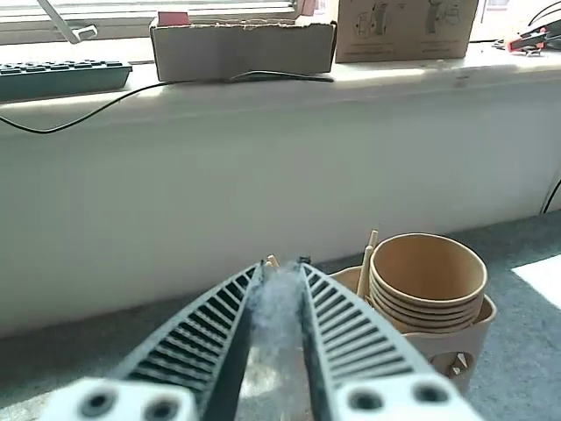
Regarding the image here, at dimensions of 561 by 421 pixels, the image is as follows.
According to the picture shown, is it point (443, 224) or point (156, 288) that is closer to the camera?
point (156, 288)

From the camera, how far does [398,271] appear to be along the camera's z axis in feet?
1.008

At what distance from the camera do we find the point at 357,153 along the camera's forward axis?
52.4 cm

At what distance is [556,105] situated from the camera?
0.590 m

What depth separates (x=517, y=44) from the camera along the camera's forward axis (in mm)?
554

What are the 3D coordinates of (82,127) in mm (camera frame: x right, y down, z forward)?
(-199, -83, 401)

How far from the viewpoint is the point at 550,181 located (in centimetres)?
66.7

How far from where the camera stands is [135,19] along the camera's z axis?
0.716 metres

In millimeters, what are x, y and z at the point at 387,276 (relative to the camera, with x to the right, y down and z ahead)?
(82, 51, 301)

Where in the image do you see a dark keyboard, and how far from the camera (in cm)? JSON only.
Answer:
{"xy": [62, 74], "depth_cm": 36.9}

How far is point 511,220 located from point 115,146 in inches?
24.98

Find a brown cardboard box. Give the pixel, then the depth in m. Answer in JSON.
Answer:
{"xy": [241, 45], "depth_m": 0.395}

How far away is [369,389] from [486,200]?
0.648 m

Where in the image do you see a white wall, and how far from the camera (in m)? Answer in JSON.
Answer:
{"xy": [264, 167], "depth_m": 0.491}

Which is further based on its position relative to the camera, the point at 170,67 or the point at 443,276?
the point at 170,67

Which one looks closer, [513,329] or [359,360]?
[359,360]

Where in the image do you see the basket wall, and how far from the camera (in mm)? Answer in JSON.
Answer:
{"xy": [437, 343], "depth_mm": 256}

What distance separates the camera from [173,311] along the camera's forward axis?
512mm

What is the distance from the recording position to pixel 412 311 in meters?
0.250

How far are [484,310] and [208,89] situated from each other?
12.40 inches

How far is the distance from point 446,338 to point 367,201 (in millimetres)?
326
